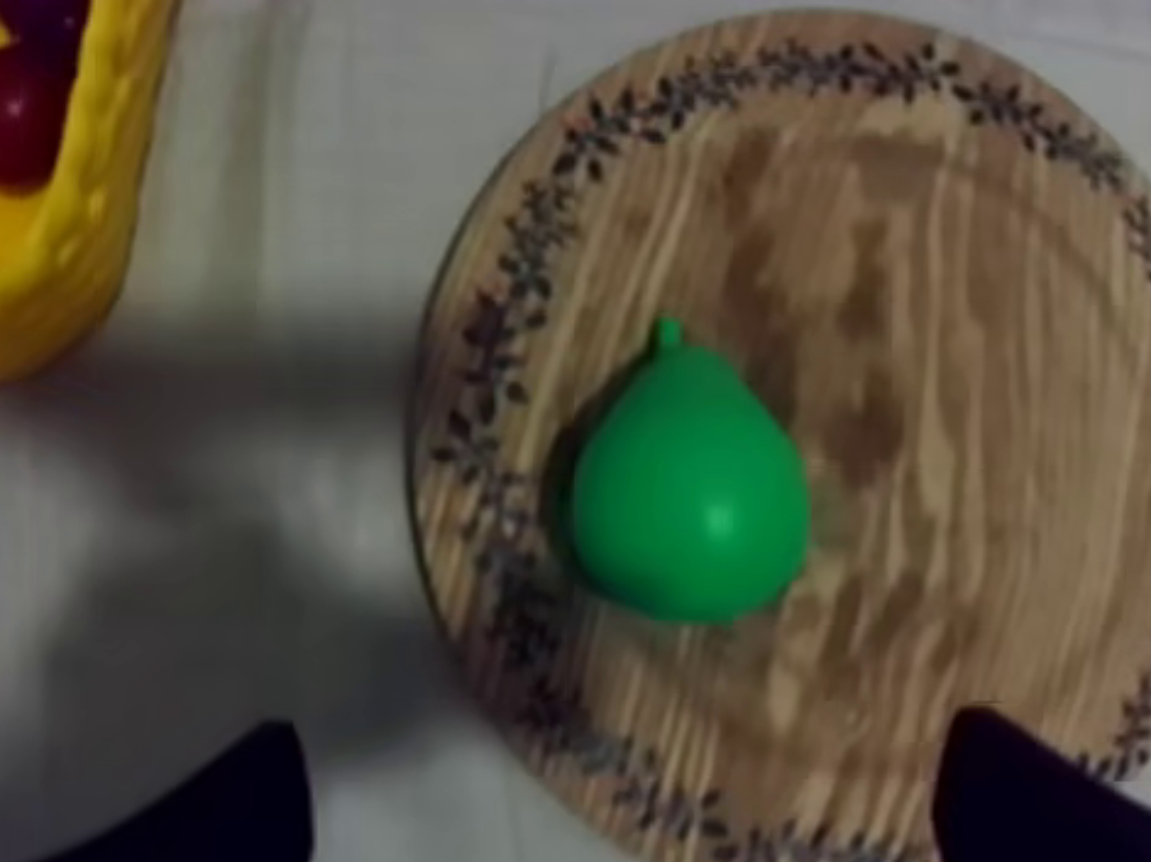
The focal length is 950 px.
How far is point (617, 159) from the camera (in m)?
0.31
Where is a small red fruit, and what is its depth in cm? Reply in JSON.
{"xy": [10, 113], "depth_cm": 26.4}
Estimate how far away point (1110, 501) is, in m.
0.32
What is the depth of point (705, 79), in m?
0.31
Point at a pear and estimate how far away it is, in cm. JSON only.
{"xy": [687, 489], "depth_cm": 25.5}
